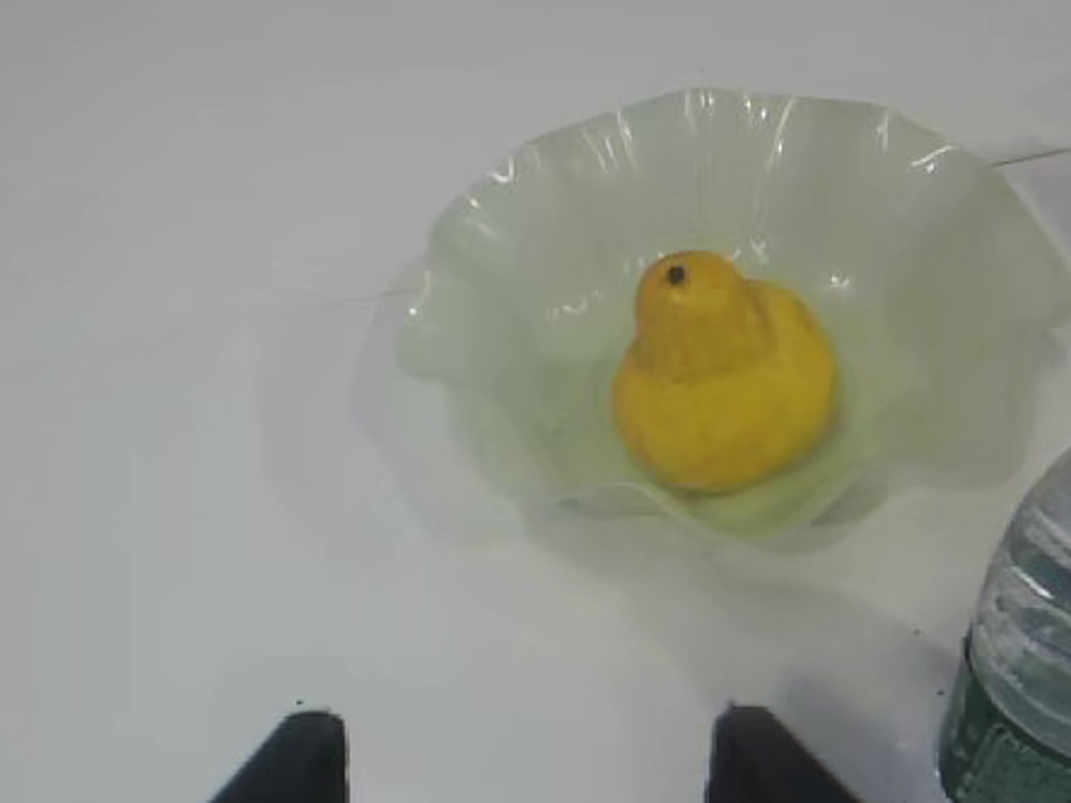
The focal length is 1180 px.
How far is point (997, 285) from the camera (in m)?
0.41
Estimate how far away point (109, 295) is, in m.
0.53
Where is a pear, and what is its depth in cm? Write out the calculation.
Position in the image: (720, 377)
Endpoints: (698, 492), (756, 281)
Apparent size = sqrt((756 - 698)^2 + (492 - 281)^2) = 219 px
Actual size: about 7.1 cm
Depth = focal length * actual size / apparent size = 1180 * 7.1 / 219 = 38.3 cm
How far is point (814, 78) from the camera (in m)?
0.56
